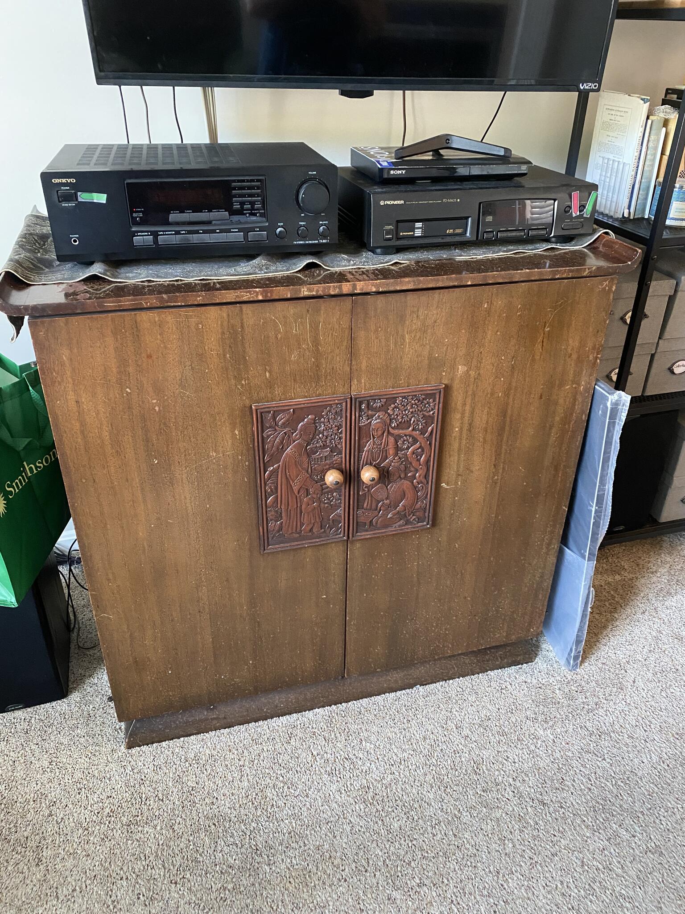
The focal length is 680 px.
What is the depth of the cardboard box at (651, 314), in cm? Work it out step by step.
Edges: (639, 267), (621, 347)
True size ≈ 18.8 cm
Size in pixels = √((639 - 621)² + (347 - 267)²) = 82 px
Distance = focal length × true size / size in pixels = 680 × 18.8 / 82 = 155.9 cm
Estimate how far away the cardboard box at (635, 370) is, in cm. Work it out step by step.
Edges: (597, 370), (647, 370)
True size ≈ 11.9 cm
Size in pixels = 647 - 597 = 50 px
Distance = focal length × true size / size in pixels = 680 × 11.9 / 50 = 161.8 cm
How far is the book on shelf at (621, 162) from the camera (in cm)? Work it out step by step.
Edges: (626, 93), (603, 214)
True size ≈ 27.4 cm
Size in pixels = √((626 - 603)² + (214 - 93)²) = 123 px
Distance = focal length × true size / size in pixels = 680 × 27.4 / 123 = 151.5 cm
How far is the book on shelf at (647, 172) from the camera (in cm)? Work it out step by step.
Edges: (657, 116), (638, 218)
True size ≈ 22.6 cm
Size in pixels = √((657 - 638)² + (218 - 116)²) = 104 px
Distance = focal length × true size / size in pixels = 680 × 22.6 / 104 = 147.8 cm
